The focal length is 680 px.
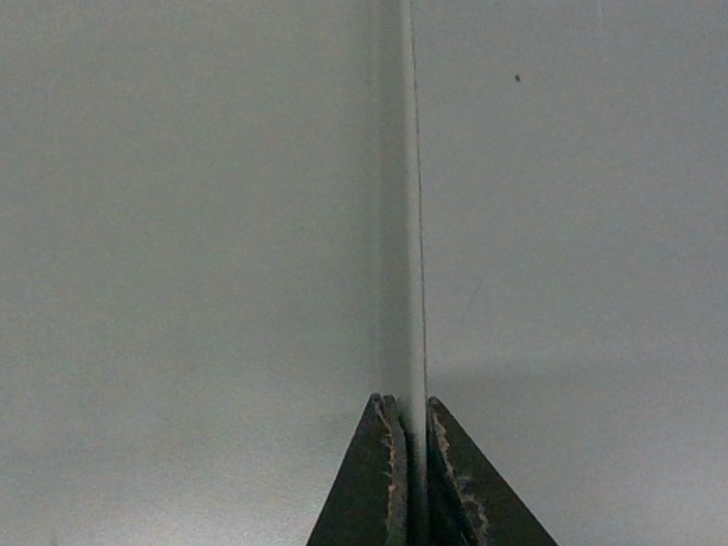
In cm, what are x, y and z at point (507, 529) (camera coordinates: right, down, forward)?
(1.5, 2.7, 7.2)

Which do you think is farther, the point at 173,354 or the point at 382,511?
the point at 173,354

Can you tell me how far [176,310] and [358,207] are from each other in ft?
0.129

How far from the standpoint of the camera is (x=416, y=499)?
92mm

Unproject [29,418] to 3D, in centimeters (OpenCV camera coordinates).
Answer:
(-6.0, 2.6, 11.9)

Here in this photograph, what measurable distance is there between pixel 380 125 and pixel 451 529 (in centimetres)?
8.1

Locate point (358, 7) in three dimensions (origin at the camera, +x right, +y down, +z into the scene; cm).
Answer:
(-0.1, -5.9, 14.9)

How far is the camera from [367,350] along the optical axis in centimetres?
11.2

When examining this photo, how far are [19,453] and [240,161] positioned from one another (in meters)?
0.068

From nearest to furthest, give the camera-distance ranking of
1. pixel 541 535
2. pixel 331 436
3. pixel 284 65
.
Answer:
pixel 541 535 → pixel 331 436 → pixel 284 65

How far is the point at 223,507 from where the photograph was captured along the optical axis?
10.7 cm

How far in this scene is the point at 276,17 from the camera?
0.502ft

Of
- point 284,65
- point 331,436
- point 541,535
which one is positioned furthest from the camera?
point 284,65

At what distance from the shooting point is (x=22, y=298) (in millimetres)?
131

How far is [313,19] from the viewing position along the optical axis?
5.94 inches

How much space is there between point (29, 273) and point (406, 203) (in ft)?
0.257

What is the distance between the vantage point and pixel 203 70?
15.0cm

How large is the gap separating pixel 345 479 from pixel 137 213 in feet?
0.264

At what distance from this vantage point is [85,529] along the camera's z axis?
4.31 inches

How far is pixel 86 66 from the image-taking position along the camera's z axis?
0.157 metres

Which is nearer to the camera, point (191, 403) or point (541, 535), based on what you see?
point (541, 535)

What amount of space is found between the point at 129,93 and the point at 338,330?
0.258 ft
